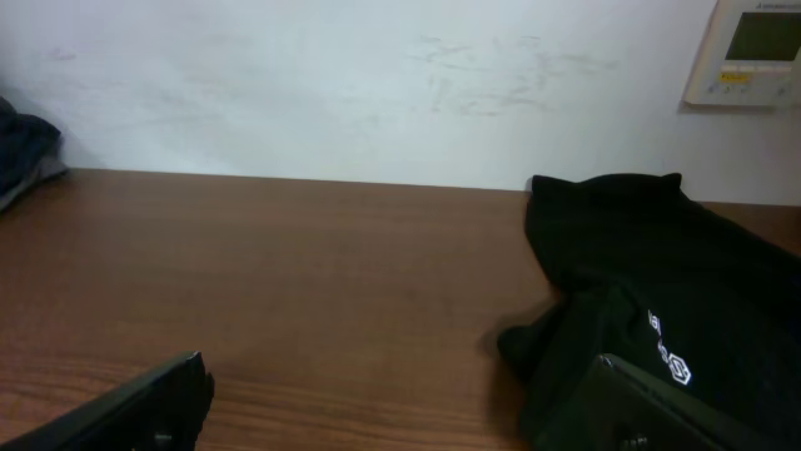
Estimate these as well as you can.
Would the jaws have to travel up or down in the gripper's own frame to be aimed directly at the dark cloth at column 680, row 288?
down
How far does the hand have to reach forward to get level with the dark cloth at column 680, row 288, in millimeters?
263 mm
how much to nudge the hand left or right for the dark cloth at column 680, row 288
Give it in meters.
0.276 m to the right
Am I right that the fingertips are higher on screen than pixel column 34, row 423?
yes
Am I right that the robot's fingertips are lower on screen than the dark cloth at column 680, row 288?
yes
